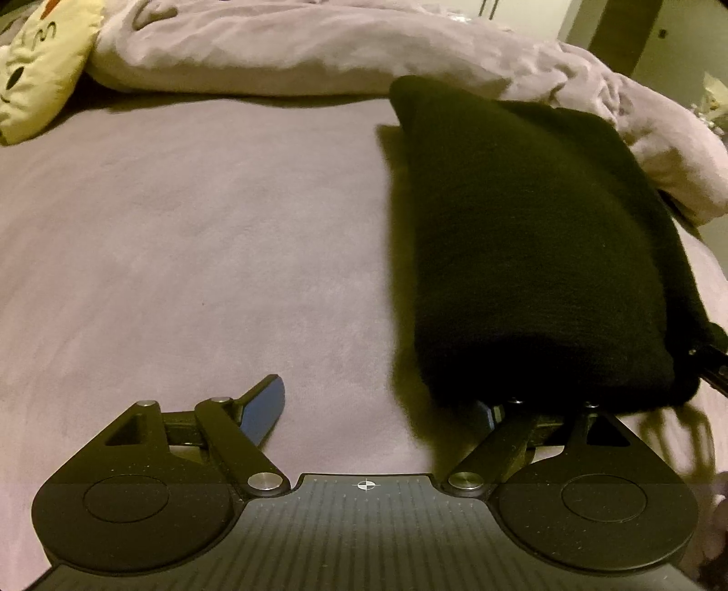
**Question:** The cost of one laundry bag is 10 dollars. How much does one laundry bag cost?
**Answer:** One laundry bag costs 10 dollars.

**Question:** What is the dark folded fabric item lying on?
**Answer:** A pinkish bed cover

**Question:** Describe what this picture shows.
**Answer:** A gripper is held over a soft pinkish surface with a dark piece of fabric lying on it, and a bunched cover and a yellow plush lie toward the back.

**Question:** If I'm looking through this camera, how far away is the rumpled mauve duvet near (319, 50)? Give it in cm. Format: JSON
**Answer:** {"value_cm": 31.1}

**Question:** How far do you reckon the mauve bed cover near (182, 255) is from the rumpled mauve duvet near (319, 50)? Give it in cm. Format: JSON
**Answer:** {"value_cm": 29.1}

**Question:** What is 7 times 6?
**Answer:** It is 42

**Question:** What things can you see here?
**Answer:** A dark fabric item, a pinkish cover with a bunched roll, a yellow plush with a face, and a black and grey gripper.

